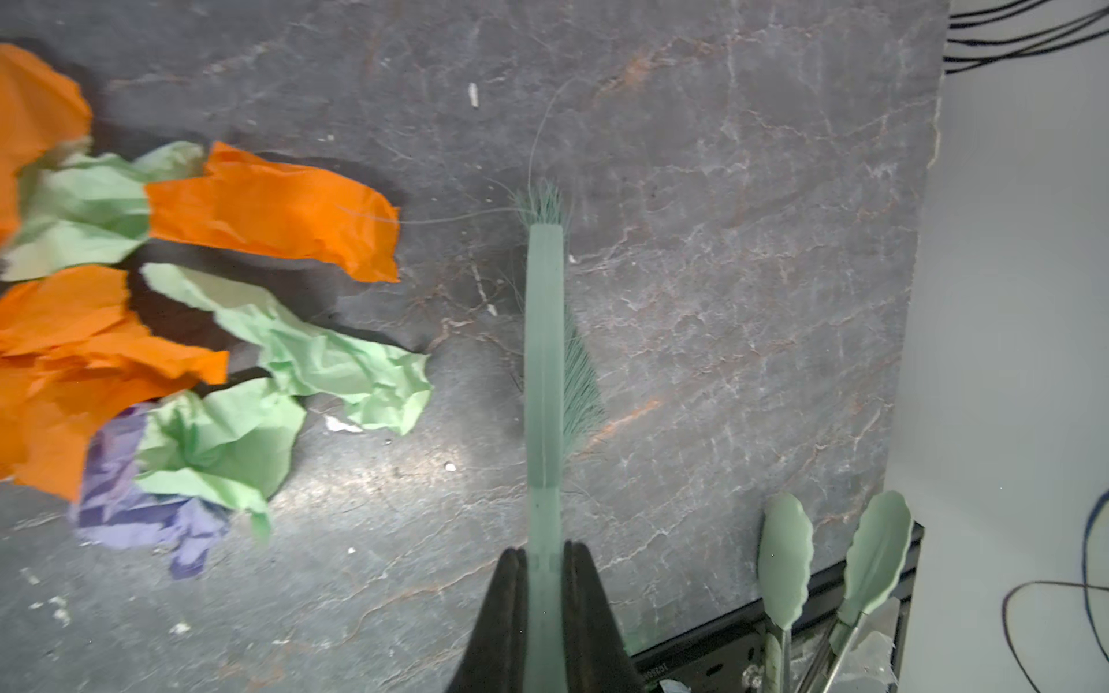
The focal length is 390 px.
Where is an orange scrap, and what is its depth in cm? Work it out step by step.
Location: (263, 208)
Opposite edges: (266, 255), (285, 164)
Span in pixels = sqrt((285 - 266)**2 + (255 - 164)**2) = 93 px
Physical span ~ 3.3 cm
Depth = focal length * physical span / span in pixels = 390 * 3.3 / 93 = 13.8 cm
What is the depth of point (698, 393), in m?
0.246
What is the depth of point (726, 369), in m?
0.250
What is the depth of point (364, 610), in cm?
19.3
